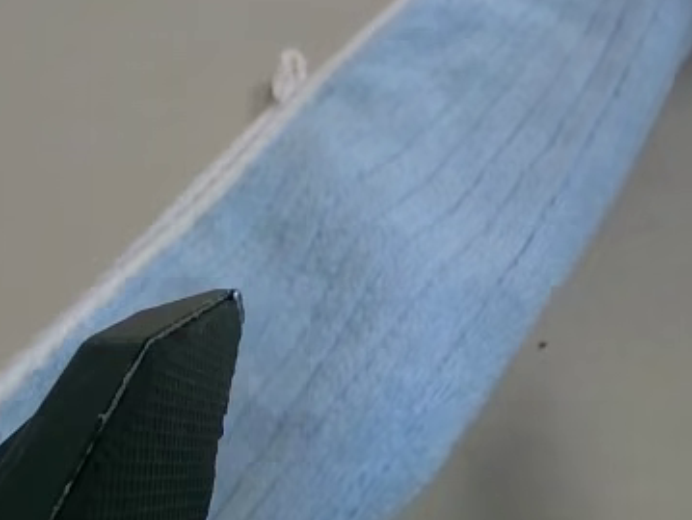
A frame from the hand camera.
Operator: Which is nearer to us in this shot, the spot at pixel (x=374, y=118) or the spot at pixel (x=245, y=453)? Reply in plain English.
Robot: The spot at pixel (x=245, y=453) is the nearer one.
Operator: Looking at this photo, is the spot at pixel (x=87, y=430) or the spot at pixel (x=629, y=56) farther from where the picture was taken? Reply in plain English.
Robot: The spot at pixel (x=629, y=56), I'd say.
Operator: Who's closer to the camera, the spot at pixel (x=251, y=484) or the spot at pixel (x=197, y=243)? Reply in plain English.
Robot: The spot at pixel (x=251, y=484) is closest.
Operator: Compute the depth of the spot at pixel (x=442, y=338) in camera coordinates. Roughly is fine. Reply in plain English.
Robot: It's 0.17 m away.
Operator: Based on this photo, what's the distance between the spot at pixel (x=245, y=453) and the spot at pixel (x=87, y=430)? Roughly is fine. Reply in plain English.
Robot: Approximately 0.09 m.
